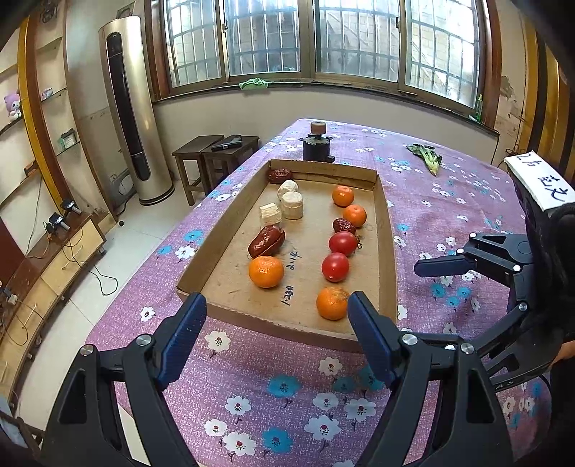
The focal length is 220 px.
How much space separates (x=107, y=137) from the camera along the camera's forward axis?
4.515ft

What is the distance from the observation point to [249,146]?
141.9 cm

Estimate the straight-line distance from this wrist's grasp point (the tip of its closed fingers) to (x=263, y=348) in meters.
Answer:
0.088

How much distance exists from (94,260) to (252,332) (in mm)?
1750

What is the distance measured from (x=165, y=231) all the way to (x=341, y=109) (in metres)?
1.472

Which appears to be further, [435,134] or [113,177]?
[113,177]

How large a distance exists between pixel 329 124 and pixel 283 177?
1.500 ft

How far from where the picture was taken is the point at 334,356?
0.175 meters

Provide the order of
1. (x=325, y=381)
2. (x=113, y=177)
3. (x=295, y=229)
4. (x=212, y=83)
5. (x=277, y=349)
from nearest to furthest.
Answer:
(x=325, y=381)
(x=277, y=349)
(x=295, y=229)
(x=212, y=83)
(x=113, y=177)

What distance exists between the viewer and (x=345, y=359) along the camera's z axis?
0.171 meters

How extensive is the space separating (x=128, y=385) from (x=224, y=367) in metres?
0.139

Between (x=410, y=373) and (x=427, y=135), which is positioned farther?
(x=427, y=135)

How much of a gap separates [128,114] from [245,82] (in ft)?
3.056

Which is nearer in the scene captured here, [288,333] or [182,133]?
[288,333]

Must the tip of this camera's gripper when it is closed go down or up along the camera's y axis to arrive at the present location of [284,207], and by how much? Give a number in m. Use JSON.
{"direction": "up", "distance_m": 0.074}

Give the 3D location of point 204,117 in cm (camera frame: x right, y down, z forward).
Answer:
(-57.4, -93.9, 151.3)

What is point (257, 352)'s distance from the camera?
0.181m

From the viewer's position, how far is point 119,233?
150.4 centimetres

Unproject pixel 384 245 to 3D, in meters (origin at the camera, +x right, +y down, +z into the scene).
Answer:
(0.133, 0.012, 0.251)

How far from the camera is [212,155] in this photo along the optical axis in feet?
4.337

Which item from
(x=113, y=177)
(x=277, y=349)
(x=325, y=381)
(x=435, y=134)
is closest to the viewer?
(x=325, y=381)

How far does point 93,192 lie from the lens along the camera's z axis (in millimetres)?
1378

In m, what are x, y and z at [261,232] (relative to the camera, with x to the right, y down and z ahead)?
(-0.017, -0.004, 0.259)

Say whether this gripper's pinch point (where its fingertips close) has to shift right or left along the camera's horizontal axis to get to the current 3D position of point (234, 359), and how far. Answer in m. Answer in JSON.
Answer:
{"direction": "left", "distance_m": 0.038}

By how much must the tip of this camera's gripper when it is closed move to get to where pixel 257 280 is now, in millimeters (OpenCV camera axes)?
(-18, 10, 85)

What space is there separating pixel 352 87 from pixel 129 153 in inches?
67.71

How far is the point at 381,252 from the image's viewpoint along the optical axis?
252mm
